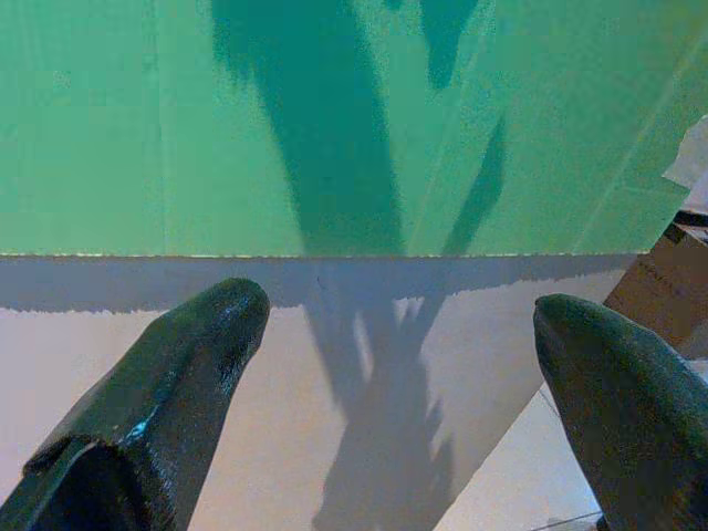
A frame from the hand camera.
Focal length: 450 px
estimated 3D distance, the spot at (25, 212) to the spot at (32, 180) (metres) = 0.015
camera-to-spot at (32, 180) distance (metres) = 0.162
the spot at (449, 414) z-depth (metres) = 0.409
dist the spot at (455, 23) to the spot at (386, 76) (metres) = 0.032
straight-line distance the spot at (449, 414) to the spot at (97, 186) (metres) = 0.343
the spot at (97, 186)-to-spot at (54, 357) depth gap (metres) = 0.056
